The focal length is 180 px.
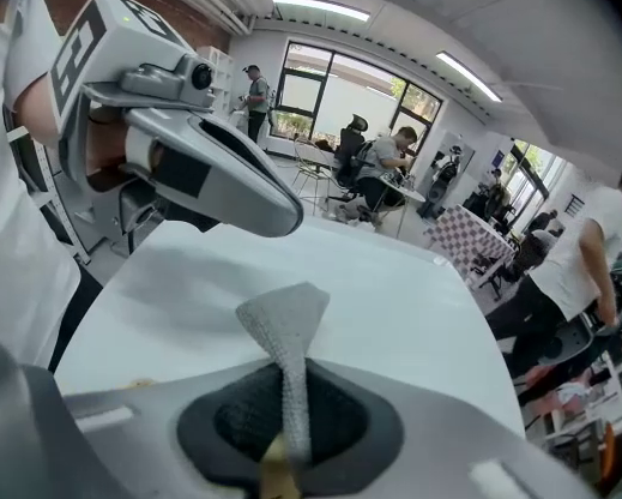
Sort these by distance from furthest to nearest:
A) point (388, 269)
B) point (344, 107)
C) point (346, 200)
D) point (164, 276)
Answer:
point (344, 107)
point (346, 200)
point (388, 269)
point (164, 276)

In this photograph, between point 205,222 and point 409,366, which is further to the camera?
point 409,366

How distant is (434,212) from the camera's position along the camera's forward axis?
3.654 m

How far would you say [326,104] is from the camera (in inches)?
142.53

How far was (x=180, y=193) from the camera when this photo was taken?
78 mm

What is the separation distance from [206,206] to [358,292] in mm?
224

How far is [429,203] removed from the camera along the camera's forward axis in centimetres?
357.7

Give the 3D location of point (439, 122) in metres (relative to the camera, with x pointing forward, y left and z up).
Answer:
(3.372, -3.019, 2.995)

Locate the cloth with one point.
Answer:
[285,322]

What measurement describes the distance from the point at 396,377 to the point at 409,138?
95.56 inches

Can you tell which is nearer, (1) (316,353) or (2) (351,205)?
(1) (316,353)

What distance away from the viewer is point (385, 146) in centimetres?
190.1

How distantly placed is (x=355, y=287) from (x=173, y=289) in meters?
0.240

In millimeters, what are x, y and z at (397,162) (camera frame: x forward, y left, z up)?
(1821, -944, 955)

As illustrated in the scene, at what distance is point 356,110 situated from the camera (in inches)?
144.49

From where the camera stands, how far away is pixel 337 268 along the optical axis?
27.4 centimetres

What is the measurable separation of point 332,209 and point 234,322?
2.388m

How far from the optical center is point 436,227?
2.155 meters
